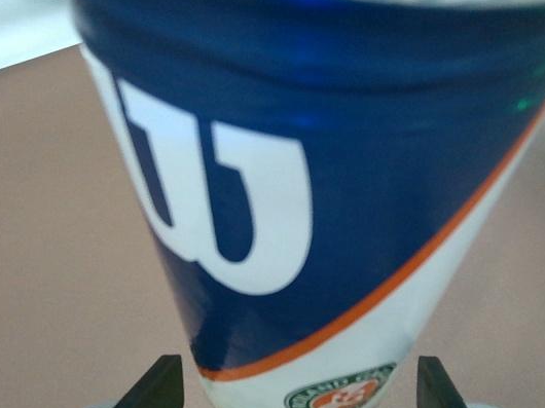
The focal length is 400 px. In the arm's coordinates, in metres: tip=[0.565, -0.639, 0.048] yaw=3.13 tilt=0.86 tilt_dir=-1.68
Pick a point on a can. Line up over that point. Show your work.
Can: at (301, 214)
Going straight down, the gripper lands at: (300, 379)
Gap right in the image ≈ -0.005 m
Gap up in the image ≈ -0.012 m, ignoring height (the point only appears above the landing spot because of the viewpoint)
Image right, in the arm's axes = (cos(yaw), sin(yaw)) = (cos(3.13), sin(3.13)) = (-1.000, 0.012)
Image up, in the arm's axes = (-sin(yaw), cos(yaw)) = (-0.012, -1.000)
Move = gap right × image right + gap up × image up = -0.005 × (-1.000, 0.012) + (-0.012) × (-0.012, -1.000) = (0.005, 0.012) m
New position = tip + move = (0.565, -0.639) + (0.005, 0.012) = (0.570, -0.627) m
Length of the move = √(0.005² + 0.012²) = 0.013 m
Already lined up (within 0.02 m)? 0.013 < 0.02, so yes
